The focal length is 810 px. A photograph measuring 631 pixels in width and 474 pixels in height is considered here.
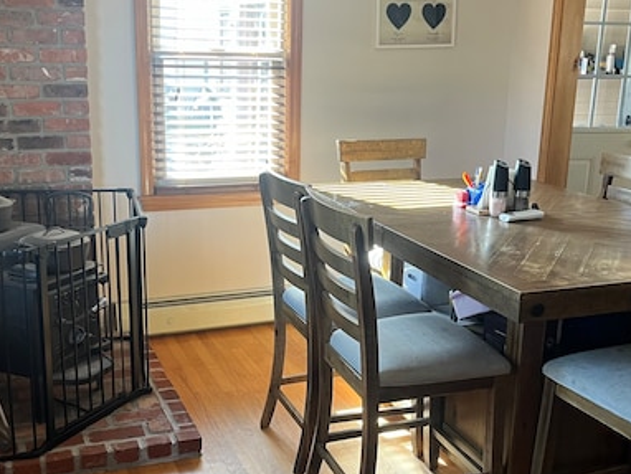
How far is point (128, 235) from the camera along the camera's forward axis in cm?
276

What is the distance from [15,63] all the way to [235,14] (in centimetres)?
108

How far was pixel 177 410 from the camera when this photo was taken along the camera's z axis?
290 centimetres

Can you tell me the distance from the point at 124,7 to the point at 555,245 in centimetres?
218

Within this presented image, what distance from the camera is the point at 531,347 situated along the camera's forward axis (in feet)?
7.32

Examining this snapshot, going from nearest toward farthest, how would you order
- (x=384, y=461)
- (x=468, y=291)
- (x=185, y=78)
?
(x=468, y=291), (x=384, y=461), (x=185, y=78)

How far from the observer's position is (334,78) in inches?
157

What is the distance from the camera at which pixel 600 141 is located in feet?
14.3

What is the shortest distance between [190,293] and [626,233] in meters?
2.15

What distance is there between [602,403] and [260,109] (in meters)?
2.37

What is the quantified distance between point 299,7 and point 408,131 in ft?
2.83

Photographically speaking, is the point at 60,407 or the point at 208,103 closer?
the point at 60,407

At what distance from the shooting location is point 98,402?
292cm

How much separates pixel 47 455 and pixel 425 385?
1245 mm

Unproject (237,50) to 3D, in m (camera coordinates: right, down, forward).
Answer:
(-0.37, -0.87, 3.80)

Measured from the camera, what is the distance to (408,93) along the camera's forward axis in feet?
13.6

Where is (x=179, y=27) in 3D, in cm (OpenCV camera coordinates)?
(-61, -95, 367)

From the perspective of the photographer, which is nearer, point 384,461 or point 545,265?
point 545,265

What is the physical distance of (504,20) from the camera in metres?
4.25

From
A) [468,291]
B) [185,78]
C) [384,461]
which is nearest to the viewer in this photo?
[468,291]

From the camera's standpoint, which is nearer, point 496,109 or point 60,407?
point 60,407

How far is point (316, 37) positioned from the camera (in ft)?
12.8

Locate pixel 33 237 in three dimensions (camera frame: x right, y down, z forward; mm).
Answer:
(-918, 0, 2630)
